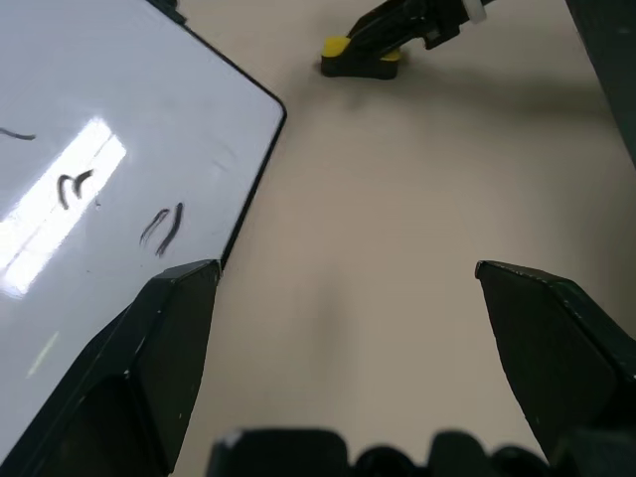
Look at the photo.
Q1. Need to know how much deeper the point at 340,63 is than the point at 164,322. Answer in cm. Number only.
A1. 27.7

